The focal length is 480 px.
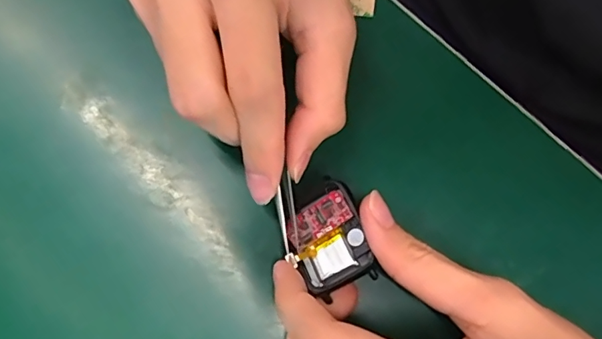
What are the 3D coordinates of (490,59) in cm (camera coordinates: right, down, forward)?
(16.4, -9.5, 41.7)

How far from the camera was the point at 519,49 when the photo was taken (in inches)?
15.94

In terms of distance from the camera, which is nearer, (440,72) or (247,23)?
(247,23)

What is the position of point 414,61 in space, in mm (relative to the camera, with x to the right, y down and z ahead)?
(57, -54, 243)

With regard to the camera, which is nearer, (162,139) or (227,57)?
(227,57)

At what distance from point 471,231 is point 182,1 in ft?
0.526

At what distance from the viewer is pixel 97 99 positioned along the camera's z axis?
0.766ft

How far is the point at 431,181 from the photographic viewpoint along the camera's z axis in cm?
23.3

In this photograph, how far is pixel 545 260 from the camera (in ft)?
0.742

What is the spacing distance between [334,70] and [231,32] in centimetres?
5.0

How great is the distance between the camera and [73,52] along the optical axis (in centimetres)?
24.1

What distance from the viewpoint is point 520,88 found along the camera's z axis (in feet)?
1.333

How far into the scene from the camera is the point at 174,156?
0.754ft

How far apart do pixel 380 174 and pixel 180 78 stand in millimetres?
107

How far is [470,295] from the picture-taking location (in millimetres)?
179

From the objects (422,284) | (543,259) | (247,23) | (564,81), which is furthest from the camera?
(564,81)

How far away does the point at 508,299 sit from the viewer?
0.176 m

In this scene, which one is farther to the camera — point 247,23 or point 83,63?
point 83,63

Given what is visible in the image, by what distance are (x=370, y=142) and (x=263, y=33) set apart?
8.8 centimetres

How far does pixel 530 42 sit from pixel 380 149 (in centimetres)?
24.4

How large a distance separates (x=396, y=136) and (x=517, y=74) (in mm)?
227

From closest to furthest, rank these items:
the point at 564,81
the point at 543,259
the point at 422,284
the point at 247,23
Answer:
the point at 247,23 → the point at 422,284 → the point at 543,259 → the point at 564,81

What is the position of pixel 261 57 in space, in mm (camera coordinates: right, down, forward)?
(-14, -39, 170)
